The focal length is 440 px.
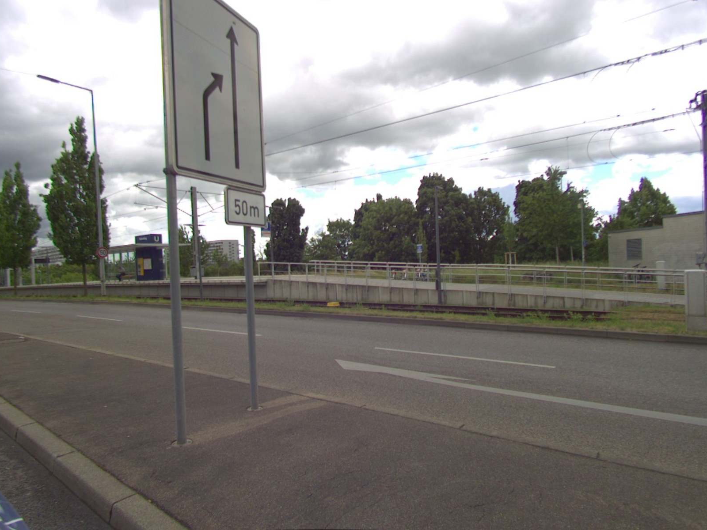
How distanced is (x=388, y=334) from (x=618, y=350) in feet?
13.9

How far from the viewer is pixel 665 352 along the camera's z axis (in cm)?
753

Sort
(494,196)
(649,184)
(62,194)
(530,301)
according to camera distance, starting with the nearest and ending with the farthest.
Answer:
(530,301), (62,194), (649,184), (494,196)

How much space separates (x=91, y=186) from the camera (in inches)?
991

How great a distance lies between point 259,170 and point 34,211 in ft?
120

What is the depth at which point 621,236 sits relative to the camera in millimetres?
30751

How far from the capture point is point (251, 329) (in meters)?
10.9

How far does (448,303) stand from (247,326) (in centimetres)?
928

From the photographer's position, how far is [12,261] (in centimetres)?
3067

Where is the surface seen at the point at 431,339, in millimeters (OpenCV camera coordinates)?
(1577, 1483, 9167)

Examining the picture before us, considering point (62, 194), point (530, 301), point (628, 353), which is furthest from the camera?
point (62, 194)

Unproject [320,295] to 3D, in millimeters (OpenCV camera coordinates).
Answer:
(-1666, 1465, 21824)

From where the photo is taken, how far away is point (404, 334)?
31.9 ft

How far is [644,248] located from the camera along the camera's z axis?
94.2 feet

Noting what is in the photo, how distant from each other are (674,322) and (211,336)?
1092 centimetres

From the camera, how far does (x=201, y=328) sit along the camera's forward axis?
11373mm

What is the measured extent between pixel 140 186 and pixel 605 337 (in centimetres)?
2696

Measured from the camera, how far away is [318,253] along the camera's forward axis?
44.6 meters

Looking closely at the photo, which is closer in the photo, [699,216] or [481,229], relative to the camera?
[699,216]

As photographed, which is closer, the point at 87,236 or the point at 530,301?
the point at 530,301

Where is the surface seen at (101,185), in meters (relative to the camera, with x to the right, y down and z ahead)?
(-15.43, -4.71, 26.10)

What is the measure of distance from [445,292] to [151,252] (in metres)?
24.8

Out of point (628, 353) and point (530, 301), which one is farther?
point (530, 301)
